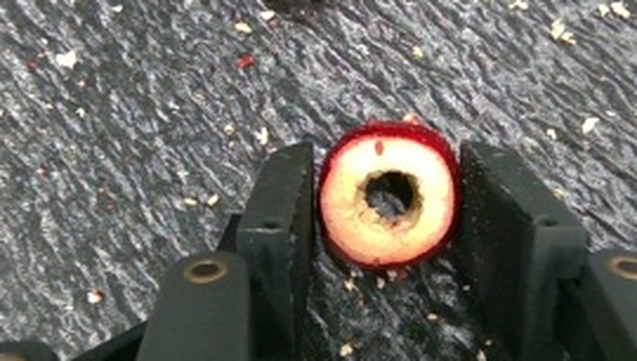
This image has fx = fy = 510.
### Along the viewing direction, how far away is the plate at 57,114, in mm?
125 millimeters

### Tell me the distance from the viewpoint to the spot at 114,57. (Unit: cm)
12.6 centimeters

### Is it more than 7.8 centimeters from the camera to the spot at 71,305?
yep

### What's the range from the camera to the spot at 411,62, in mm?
118 millimeters

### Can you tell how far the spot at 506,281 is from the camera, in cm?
7.8 centimeters

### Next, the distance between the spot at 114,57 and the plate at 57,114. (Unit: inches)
0.8 inches

